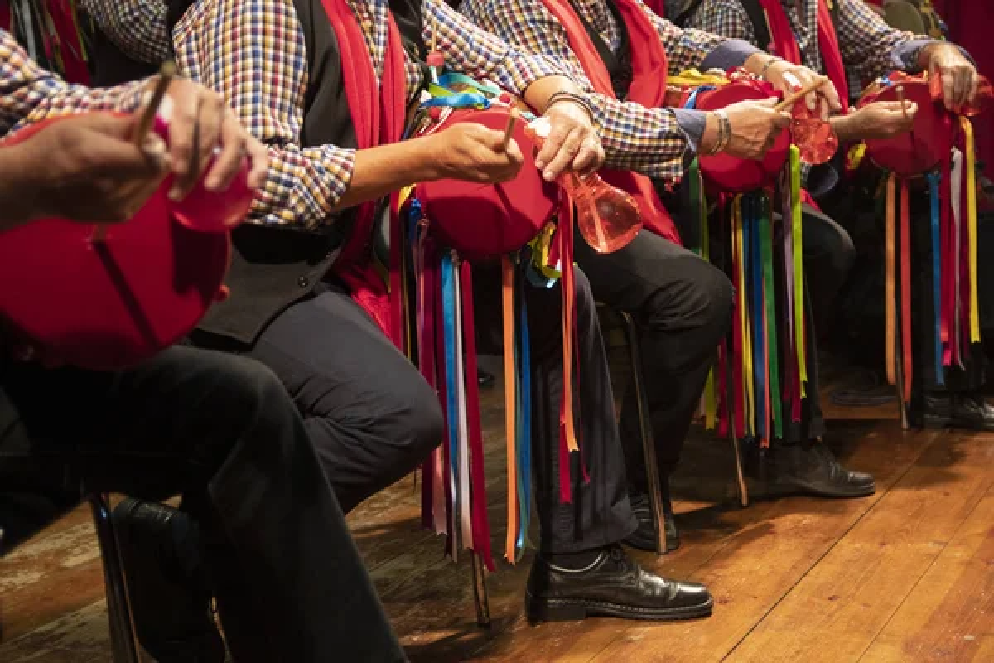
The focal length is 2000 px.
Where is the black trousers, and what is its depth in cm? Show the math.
Location: (590, 416)
Edge pixels: (534, 287), (600, 546)
Span in the image = √((600 - 534)² + (546 - 287)²) = 267 px
True span ≈ 41.0 cm
Depth = focal length × true span / span in the image = 2000 × 41.0 / 267 = 307.1 cm
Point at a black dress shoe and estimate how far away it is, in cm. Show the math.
Location: (610, 592)
Edge pixels: (527, 587), (713, 600)
Span in the image = √((713 - 527)² + (600 - 587)²) = 186 px
True span ≈ 28.5 cm
Depth = focal length × true span / span in the image = 2000 × 28.5 / 186 = 306.5 cm
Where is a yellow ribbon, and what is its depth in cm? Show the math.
Location: (797, 267)
Edge pixels: (794, 148), (800, 396)
Span in the image = √((800 - 794)² + (396 - 148)²) = 248 px
True span ≈ 44.3 cm
Depth = focal length × true span / span in the image = 2000 × 44.3 / 248 = 357.3 cm
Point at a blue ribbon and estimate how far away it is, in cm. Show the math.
Location: (451, 375)
Edge pixels: (448, 256), (458, 534)
Span in the image = √((458 - 448)² + (534 - 256)²) = 278 px
True span ≈ 40.5 cm
Depth = focal length × true span / span in the image = 2000 × 40.5 / 278 = 291.4 cm
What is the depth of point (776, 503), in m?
3.635
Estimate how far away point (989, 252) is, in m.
4.356
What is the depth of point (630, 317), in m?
3.369
